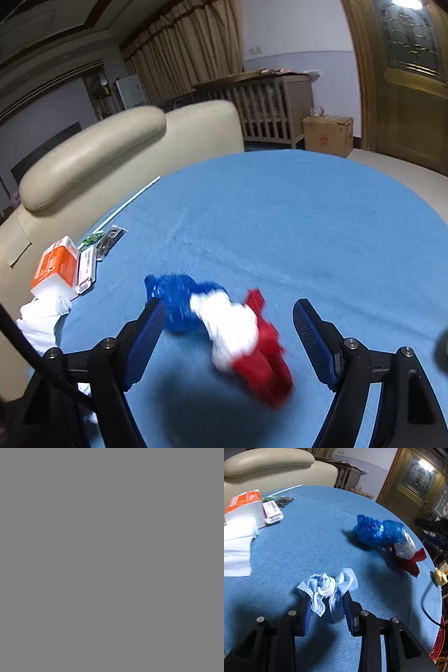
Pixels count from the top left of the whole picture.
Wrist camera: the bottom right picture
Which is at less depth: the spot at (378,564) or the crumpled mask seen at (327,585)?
The crumpled mask seen at (327,585)
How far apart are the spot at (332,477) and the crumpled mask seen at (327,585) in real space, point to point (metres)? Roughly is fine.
0.91 metres
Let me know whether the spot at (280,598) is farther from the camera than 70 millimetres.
Yes
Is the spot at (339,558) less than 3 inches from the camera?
No
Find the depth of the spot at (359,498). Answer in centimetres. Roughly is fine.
52 centimetres
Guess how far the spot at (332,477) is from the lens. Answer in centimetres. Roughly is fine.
68 centimetres
